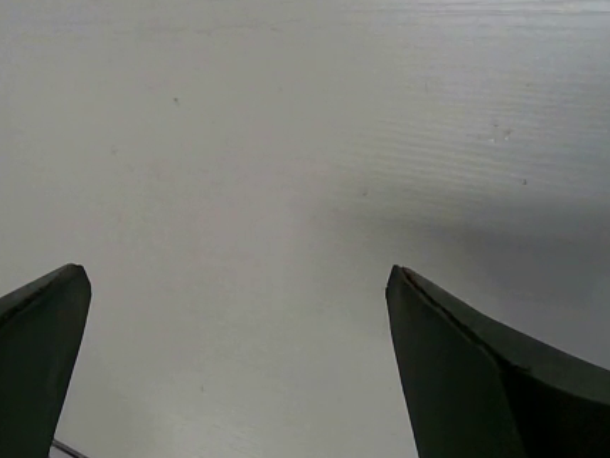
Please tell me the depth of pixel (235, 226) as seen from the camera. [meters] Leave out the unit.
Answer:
0.338
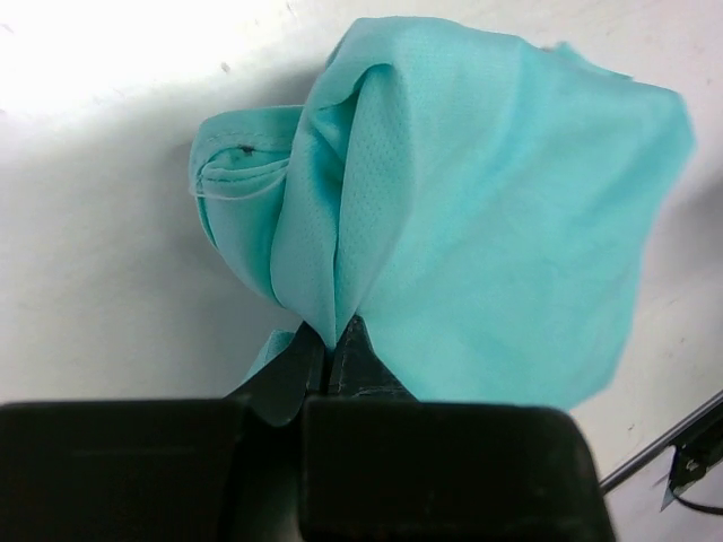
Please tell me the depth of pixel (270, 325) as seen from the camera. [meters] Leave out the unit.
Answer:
0.205
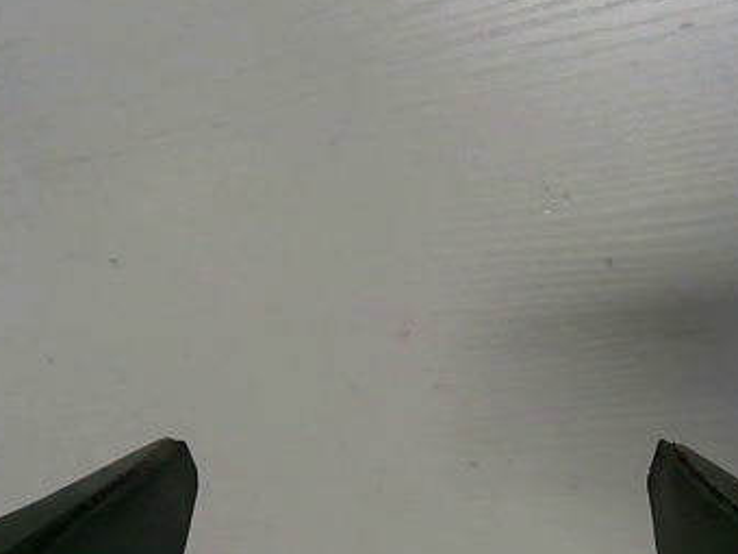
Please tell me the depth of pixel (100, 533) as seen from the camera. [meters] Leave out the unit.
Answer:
0.113
